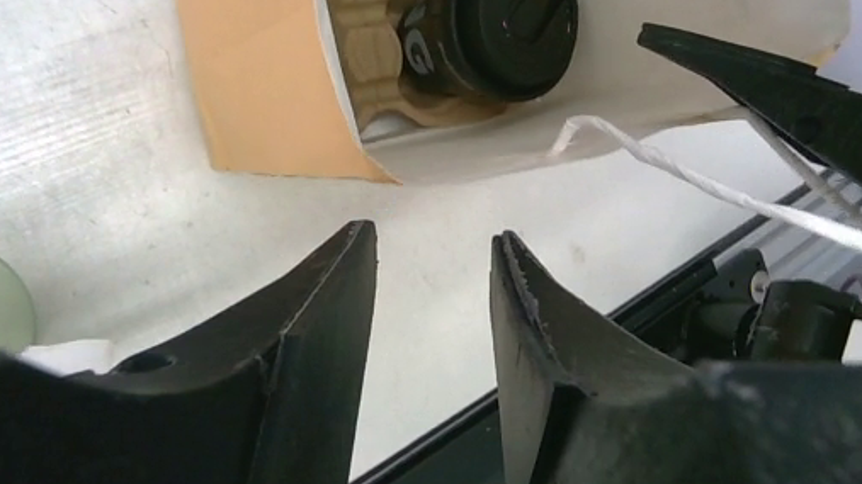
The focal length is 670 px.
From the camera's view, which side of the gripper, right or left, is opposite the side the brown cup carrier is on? right
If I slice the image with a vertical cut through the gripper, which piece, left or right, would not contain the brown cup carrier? right
